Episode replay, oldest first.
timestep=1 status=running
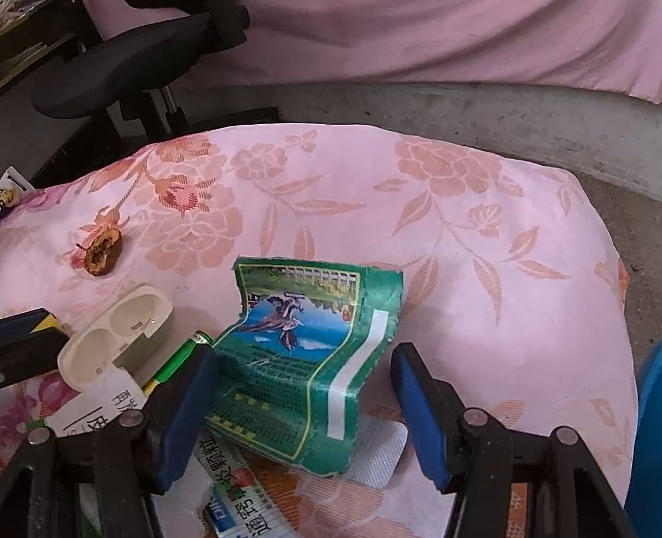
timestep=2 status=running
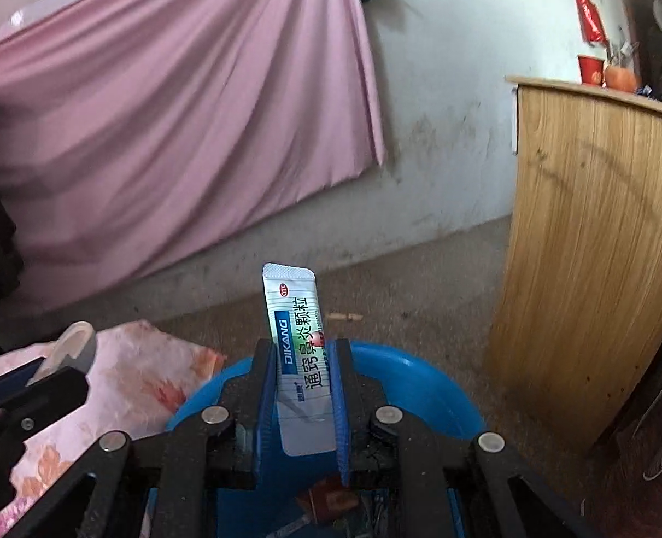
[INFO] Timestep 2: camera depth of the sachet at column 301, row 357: 0.12 m
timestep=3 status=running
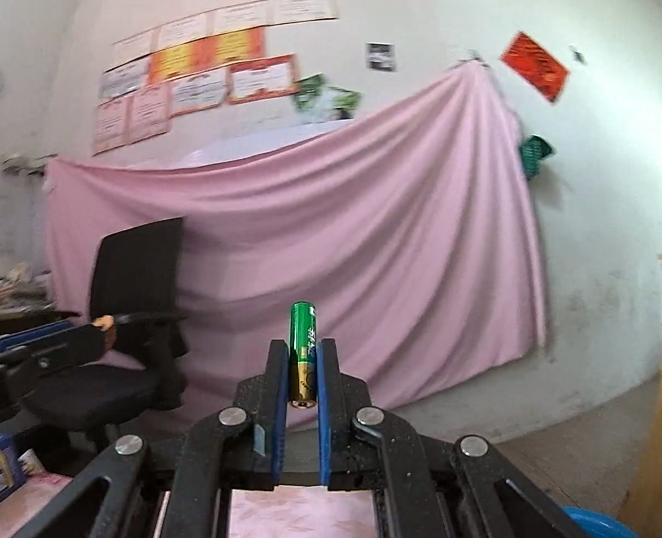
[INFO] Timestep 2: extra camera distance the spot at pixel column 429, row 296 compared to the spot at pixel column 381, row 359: 0.82 m
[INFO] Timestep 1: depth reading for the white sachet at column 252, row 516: 0.08 m
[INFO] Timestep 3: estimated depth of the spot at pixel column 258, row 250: 1.08 m
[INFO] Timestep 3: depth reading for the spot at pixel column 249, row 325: 1.06 m
